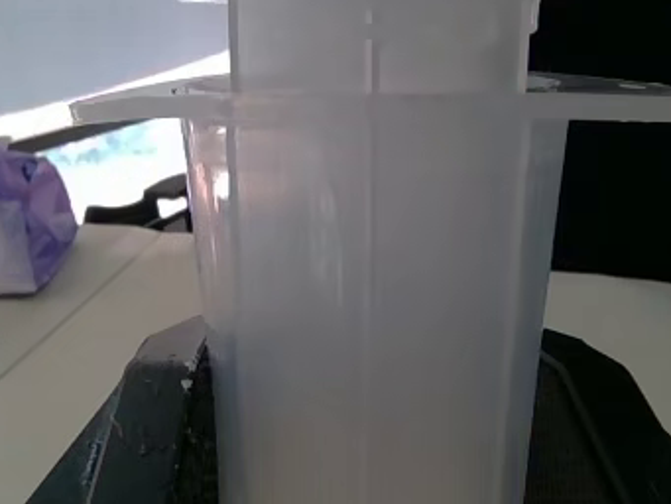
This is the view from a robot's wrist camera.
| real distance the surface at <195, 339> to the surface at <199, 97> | 28 millimetres |
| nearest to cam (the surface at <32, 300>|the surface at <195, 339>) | the surface at <195, 339> |
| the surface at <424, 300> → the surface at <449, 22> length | 25 millimetres |
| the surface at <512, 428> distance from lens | 80 millimetres |
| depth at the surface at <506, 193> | 73 millimetres |
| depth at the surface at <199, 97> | 73 millimetres |
